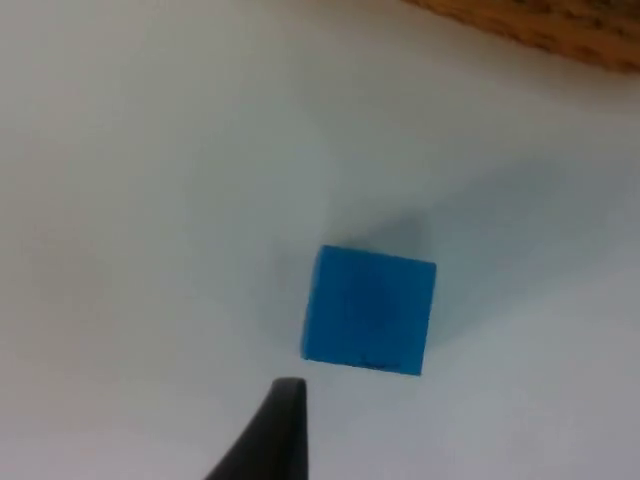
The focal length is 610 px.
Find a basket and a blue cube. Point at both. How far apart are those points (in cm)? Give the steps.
Basket: pixel (596, 32), depth ≈ 26.5 cm
Blue cube: pixel (370, 300), depth ≈ 25.7 cm
Gap across the image ≈ 15.0 cm
Depth gap = 26.5 - 25.7 = 0.8 cm
Straight-line distance = √(gap across the image² + depth gap²) = √(15.0² + 0.8²) = 15.0 cm
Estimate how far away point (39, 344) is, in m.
0.29
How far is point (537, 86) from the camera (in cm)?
32.7
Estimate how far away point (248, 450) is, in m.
0.09
